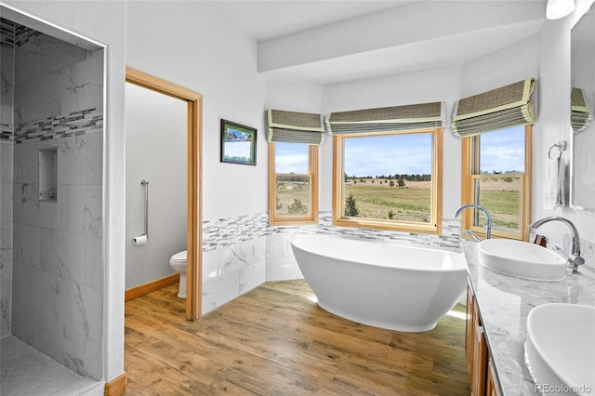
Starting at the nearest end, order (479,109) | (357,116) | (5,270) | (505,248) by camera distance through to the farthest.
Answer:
1. (505,248)
2. (5,270)
3. (479,109)
4. (357,116)

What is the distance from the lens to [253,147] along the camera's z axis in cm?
351

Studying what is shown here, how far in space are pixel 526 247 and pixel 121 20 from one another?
292cm

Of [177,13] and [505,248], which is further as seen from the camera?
[177,13]

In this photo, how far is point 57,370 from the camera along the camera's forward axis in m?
1.91

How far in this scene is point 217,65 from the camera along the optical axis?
296 cm

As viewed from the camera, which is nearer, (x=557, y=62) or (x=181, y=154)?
(x=557, y=62)

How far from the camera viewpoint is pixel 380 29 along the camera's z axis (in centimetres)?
290

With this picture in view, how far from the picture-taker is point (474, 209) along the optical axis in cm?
326

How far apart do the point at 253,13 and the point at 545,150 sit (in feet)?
9.59

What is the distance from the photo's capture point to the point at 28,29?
213 cm

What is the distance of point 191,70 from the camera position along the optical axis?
8.68ft

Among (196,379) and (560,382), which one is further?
(196,379)

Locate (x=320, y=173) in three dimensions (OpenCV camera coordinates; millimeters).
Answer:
(313, -338, 4059)

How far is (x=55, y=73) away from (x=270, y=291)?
2.82m

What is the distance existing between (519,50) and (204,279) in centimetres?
366

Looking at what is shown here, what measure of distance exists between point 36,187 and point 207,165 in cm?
127

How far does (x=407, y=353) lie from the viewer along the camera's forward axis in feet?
7.47

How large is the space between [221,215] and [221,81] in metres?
1.37

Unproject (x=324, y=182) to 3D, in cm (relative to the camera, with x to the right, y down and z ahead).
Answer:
(38, -21, 405)

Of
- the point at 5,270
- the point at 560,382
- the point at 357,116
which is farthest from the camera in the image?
the point at 357,116

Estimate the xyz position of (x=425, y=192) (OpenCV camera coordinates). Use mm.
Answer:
(1562, -62, 3611)

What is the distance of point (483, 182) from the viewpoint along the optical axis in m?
3.14
